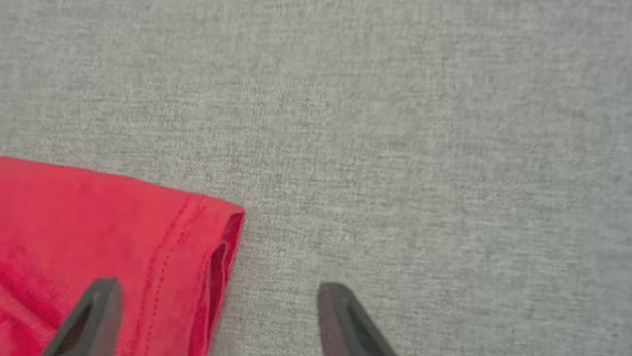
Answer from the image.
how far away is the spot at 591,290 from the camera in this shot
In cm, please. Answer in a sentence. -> From the lens, the spot at 591,290 is about 15.3 centimeters away.
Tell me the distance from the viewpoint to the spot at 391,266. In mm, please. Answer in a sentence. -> Along the camera's viewing axis, the spot at 391,266 is 157 millimeters out.
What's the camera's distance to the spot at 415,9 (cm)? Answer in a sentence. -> The camera sees the spot at 415,9 at a depth of 18.4 centimeters.
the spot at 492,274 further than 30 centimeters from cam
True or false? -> False
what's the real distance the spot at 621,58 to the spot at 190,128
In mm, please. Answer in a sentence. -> The 3D distance between the spot at 621,58 and the spot at 190,128 comes to 134 millimeters.
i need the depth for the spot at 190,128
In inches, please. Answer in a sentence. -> The spot at 190,128 has a depth from the camera of 6.9 inches.
